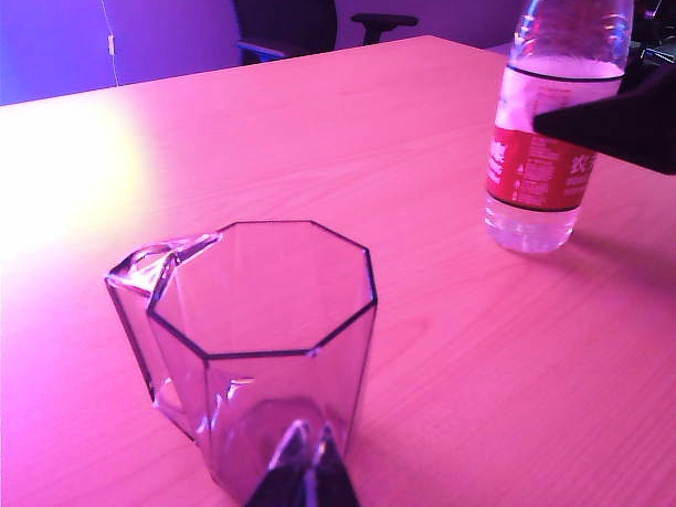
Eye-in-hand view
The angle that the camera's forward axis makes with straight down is 54°.
